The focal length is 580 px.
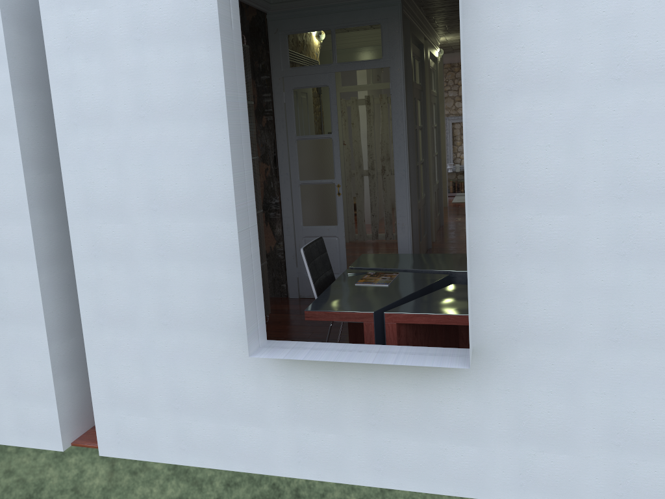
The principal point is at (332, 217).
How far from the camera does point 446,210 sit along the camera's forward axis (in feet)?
36.5

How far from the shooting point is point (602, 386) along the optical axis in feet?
7.65

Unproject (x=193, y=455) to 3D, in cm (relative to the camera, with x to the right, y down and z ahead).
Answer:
(-71, 122, 294)

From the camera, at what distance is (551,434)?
7.94 feet

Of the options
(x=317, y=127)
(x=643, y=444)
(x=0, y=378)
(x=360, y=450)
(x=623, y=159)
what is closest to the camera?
(x=623, y=159)

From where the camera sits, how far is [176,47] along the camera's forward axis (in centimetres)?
261

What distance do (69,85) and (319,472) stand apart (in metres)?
2.23

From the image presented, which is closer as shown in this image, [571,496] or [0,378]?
[571,496]

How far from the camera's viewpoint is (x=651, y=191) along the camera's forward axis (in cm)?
217

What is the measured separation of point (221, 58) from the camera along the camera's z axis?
256 centimetres

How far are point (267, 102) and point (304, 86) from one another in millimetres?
404

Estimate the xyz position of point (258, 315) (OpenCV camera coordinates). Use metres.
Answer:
(-0.34, 0.45, 2.63)

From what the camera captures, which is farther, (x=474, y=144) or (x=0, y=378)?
(x=0, y=378)

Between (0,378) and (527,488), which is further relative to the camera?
(0,378)

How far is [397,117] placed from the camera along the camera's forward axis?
5.23 meters

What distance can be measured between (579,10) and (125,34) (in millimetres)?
1954

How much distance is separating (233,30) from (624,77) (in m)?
1.56

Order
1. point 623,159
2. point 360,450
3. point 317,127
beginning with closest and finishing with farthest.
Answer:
point 623,159
point 360,450
point 317,127

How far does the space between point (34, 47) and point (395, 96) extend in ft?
10.0

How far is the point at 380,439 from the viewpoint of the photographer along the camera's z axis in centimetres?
264

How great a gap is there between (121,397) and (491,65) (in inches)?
95.8

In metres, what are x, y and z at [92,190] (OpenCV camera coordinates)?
(-1.19, -0.14, 2.86)

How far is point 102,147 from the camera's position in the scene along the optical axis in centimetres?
280
